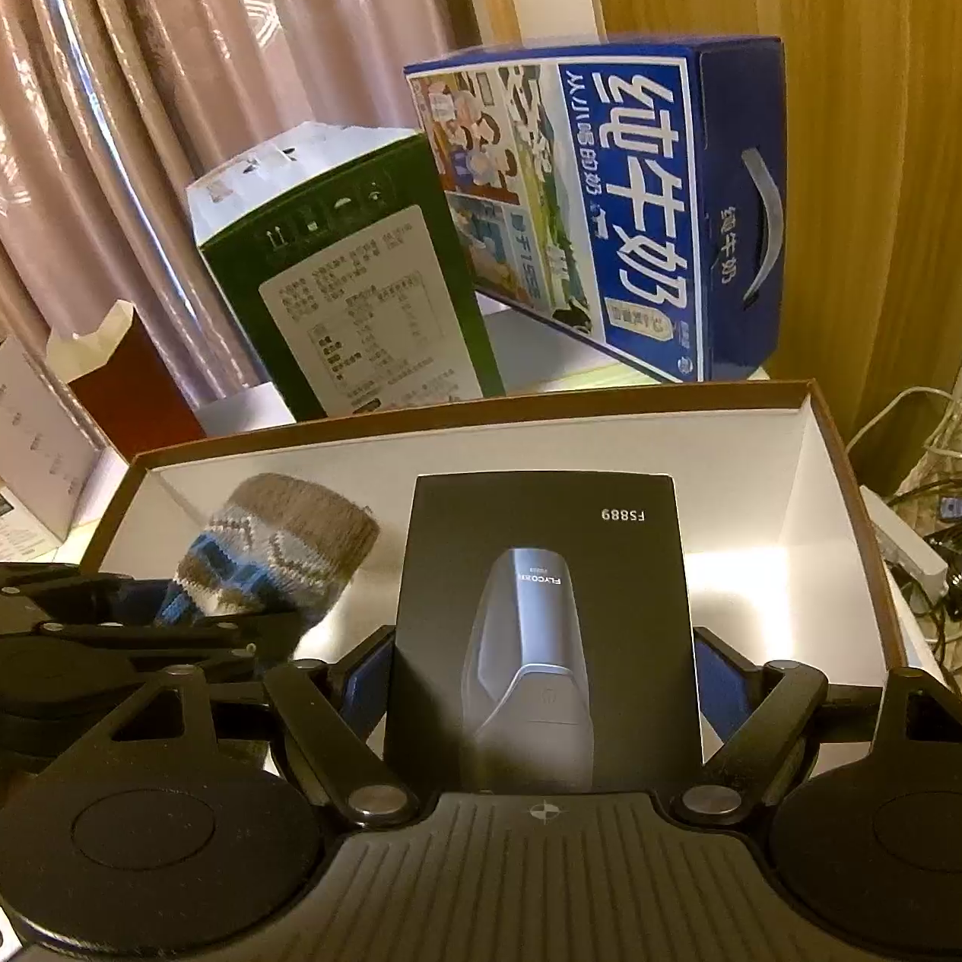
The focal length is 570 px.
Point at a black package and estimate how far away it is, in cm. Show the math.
Location: (543, 665)
Edge pixels: (397, 631), (691, 636)
Size in pixels = sqrt((691 - 397)**2 + (636 - 631)**2) = 294 px
Actual size ~ 6.9 cm
Depth = focal length * actual size / size in pixels = 570 * 6.9 / 294 = 13.4 cm
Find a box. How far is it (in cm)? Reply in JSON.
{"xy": [614, 181], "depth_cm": 28.6}
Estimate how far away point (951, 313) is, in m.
0.574
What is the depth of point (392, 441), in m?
0.239
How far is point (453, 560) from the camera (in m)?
0.140
